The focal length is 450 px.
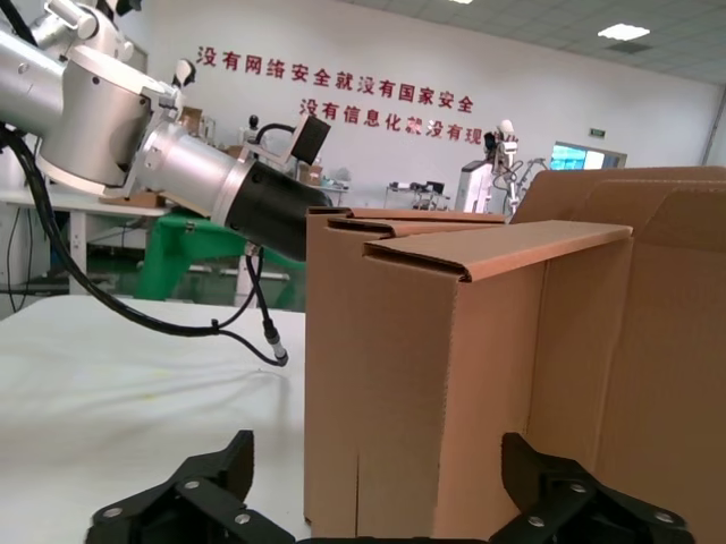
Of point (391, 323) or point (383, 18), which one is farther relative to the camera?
point (383, 18)

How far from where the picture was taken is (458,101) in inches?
171.49

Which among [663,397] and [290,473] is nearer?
[663,397]

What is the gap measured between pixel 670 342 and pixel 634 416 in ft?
0.16

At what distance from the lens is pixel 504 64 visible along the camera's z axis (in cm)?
433.6

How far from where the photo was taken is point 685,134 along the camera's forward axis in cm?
465.7

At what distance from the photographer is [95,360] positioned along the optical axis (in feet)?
1.59

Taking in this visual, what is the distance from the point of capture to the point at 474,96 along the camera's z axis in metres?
4.36

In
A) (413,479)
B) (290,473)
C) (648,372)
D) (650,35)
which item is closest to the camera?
(413,479)

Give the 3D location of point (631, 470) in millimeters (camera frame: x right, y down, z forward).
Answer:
(155, 115, 257)

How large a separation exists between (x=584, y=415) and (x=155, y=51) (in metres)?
4.67

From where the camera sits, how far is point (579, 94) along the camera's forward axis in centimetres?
446.9

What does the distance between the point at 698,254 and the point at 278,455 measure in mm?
342

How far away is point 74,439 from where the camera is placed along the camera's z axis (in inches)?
14.39

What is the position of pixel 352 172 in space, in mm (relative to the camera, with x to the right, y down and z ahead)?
(-129, -990, 4353)

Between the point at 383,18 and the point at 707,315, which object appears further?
the point at 383,18

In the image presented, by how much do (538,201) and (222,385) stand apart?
0.37 m

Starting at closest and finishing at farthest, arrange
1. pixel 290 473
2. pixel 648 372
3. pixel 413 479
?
pixel 413 479, pixel 648 372, pixel 290 473

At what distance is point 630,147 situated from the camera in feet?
15.17

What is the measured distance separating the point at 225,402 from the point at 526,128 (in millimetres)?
4682

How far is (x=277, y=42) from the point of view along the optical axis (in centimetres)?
405.4

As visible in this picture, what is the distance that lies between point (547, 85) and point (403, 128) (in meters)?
1.53

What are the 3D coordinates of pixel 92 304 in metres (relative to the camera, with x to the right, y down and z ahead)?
(-0.382, 0.042, 0.616)
